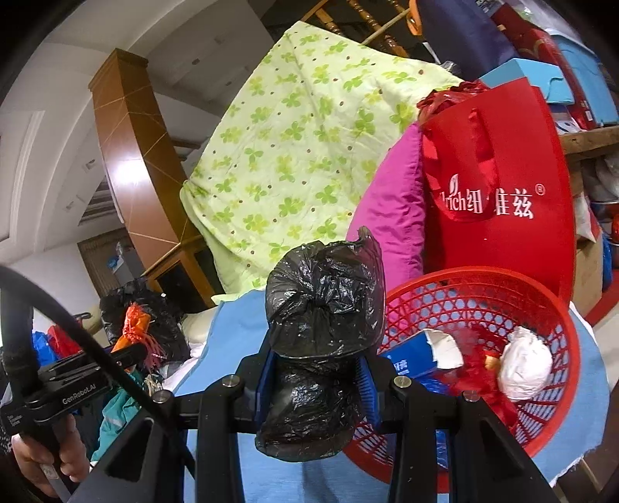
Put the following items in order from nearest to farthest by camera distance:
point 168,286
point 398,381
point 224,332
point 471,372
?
point 398,381
point 471,372
point 224,332
point 168,286

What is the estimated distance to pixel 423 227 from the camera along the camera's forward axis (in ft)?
1.345

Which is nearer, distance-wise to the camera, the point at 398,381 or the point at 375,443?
the point at 398,381

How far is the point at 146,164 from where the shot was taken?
3.300 feet

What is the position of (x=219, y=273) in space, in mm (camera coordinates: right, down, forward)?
(-542, 2, 1303)

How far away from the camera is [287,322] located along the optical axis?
0.097 meters

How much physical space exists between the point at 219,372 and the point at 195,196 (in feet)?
3.368

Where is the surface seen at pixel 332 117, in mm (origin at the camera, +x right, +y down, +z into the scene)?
(73, -594, 769)

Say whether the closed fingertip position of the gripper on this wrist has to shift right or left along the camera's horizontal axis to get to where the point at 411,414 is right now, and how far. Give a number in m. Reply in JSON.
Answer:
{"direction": "right", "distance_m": 0.028}

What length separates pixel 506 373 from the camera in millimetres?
139

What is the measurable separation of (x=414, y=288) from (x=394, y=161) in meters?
0.269

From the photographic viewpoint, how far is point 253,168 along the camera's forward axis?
1124 mm

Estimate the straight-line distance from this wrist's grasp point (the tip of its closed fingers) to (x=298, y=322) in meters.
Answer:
0.038

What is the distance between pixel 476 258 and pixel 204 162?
139.7cm

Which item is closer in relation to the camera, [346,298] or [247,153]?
[346,298]

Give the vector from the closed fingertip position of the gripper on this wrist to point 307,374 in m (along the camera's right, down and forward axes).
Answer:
(-0.004, 0.007, -0.035)

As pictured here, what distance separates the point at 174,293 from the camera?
4.043 ft

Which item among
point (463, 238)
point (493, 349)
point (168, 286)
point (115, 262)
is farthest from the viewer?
point (115, 262)

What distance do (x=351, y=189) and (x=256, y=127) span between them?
62.3 centimetres

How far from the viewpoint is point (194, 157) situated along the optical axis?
3.582m

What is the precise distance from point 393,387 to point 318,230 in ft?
3.436

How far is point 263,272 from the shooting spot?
3.859 feet

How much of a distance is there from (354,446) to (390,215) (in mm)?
370

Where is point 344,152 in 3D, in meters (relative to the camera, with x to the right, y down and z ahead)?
(0.121, -0.464, 0.831)

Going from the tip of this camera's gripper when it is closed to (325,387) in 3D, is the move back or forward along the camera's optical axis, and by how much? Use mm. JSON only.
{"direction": "back", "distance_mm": 36}

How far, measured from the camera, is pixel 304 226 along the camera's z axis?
112.2 centimetres

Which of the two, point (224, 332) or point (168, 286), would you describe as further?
point (168, 286)
